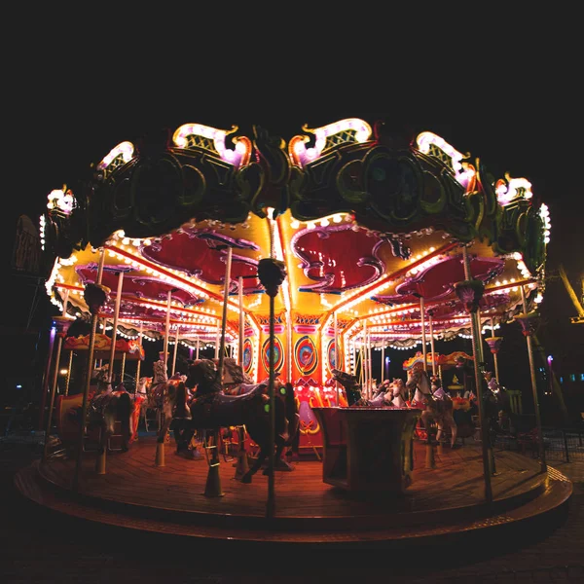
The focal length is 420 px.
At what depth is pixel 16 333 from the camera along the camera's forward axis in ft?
63.7

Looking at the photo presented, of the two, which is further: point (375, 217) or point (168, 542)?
point (375, 217)

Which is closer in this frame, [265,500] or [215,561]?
[215,561]

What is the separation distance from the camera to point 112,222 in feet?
16.3

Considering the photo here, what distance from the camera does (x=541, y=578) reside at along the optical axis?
3082 mm

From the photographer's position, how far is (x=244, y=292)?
882cm

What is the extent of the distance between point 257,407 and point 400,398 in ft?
16.2

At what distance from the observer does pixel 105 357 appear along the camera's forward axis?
48.5 feet

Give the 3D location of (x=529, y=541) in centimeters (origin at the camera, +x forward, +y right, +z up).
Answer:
(397, 226, -238)

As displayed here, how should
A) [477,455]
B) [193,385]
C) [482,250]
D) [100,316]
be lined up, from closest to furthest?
[193,385] → [482,250] → [477,455] → [100,316]

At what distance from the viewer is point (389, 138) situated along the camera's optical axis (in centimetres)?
457

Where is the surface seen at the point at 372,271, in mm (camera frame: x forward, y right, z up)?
(7559, 1460, 381)

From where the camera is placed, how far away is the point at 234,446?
825 centimetres

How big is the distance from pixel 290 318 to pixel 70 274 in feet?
14.0

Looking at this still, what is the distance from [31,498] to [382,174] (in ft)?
17.3

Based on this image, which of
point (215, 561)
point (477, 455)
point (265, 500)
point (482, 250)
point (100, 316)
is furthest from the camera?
point (100, 316)

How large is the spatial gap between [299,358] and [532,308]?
4887mm

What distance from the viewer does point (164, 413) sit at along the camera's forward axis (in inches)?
301

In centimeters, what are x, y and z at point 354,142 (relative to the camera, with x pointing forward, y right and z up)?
(459, 69, 165)

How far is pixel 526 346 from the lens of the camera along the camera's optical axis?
20969 millimetres

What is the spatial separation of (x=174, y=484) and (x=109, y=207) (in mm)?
3426

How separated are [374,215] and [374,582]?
3367 mm

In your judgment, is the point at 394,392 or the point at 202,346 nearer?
the point at 394,392
